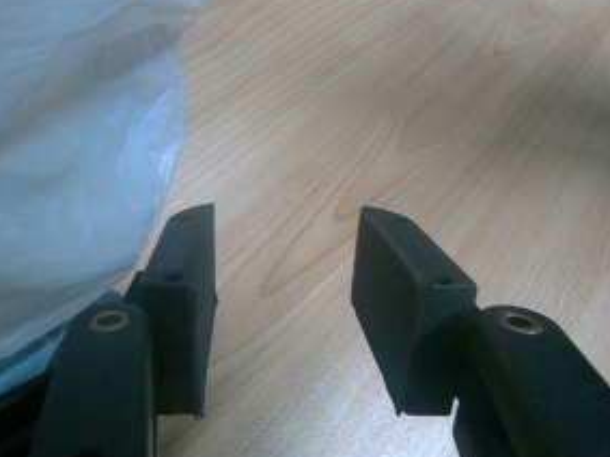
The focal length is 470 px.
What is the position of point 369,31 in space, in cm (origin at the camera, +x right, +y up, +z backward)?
(3.8, 11.8, -28.8)

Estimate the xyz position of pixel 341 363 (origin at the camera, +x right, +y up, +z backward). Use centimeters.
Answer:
(1.2, -4.7, -16.7)

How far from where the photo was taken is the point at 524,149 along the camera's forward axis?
264 mm

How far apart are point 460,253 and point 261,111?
0.363ft

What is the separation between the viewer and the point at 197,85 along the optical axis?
223mm

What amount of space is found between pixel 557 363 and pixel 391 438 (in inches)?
4.13

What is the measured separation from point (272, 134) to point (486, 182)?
4.22 inches

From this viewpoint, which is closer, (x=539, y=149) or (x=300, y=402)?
(x=300, y=402)

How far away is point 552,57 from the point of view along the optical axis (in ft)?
1.08

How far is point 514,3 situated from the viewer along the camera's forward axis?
1.177 feet

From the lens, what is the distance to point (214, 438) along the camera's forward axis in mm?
141

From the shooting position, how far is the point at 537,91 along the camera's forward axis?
299 millimetres

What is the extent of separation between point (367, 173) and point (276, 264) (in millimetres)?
68

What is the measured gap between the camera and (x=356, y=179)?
8.56 inches

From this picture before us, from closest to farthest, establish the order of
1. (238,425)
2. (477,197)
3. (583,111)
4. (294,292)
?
1. (238,425)
2. (294,292)
3. (477,197)
4. (583,111)

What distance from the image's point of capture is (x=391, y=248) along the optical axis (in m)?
0.09

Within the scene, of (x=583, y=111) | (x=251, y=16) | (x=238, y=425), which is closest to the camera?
(x=238, y=425)

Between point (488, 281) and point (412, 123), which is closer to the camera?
point (488, 281)

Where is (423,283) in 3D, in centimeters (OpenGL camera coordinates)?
(1.9, -0.9, -8.0)

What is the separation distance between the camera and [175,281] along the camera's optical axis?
76 millimetres

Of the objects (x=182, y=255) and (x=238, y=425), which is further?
(x=238, y=425)

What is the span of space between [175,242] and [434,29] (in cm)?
27.7

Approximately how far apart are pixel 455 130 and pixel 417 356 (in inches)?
7.80
